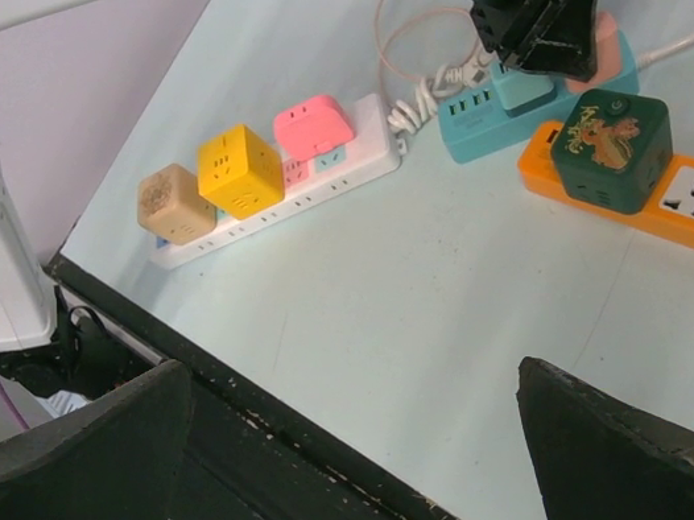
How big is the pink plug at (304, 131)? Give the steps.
Real size: about 6.7 cm
Opposite edges: (279, 144), (343, 112)
Size in the image = sqrt((343 - 279)^2 + (144 - 112)^2) = 72 px
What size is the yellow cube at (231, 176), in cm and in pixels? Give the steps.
Real size: about 8.8 cm
Opposite edges: (199, 193), (277, 154)
Size in the image = sqrt((277 - 199)^2 + (193 - 154)^2) = 87 px
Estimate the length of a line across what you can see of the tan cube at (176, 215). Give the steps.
Real size: about 7.4 cm
Opposite edges: (151, 176), (192, 239)
Size in the image = sqrt((192 - 151)^2 + (239 - 176)^2) = 75 px
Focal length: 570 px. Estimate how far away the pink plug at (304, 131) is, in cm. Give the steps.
Distance = focal length * real size / size in the image = 570 * 6.7 / 72 = 53.0 cm
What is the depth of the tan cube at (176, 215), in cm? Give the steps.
Distance = focal length * real size / size in the image = 570 * 7.4 / 75 = 56.2 cm
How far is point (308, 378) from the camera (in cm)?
51.4
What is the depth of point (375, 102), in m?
0.544
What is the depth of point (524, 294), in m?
0.442
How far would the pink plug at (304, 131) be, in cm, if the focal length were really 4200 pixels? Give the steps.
Distance = focal length * real size / size in the image = 4200 * 6.7 / 72 = 390.8 cm
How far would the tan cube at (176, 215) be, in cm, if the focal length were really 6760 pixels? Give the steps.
Distance = focal length * real size / size in the image = 6760 * 7.4 / 75 = 667.0 cm
